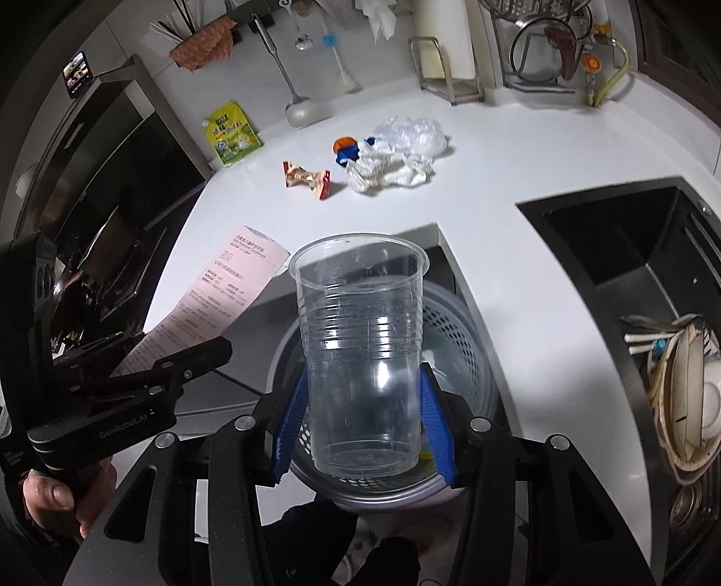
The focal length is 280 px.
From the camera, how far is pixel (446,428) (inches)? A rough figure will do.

about 3 inches

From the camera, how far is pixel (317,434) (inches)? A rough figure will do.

about 5 inches

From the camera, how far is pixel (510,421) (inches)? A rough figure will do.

about 7 inches

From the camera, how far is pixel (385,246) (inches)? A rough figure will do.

about 5 inches

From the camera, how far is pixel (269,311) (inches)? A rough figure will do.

about 15 inches

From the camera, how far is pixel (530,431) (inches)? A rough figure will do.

about 6 inches

